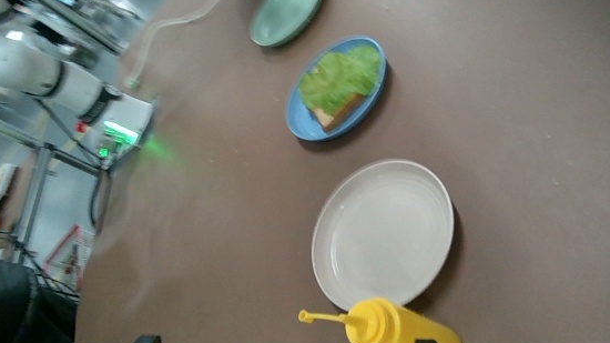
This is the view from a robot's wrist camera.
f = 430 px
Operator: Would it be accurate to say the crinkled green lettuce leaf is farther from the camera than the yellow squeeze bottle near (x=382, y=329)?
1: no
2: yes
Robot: 2
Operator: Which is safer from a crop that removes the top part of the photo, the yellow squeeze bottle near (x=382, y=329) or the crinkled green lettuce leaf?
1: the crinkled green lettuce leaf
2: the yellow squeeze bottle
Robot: 2
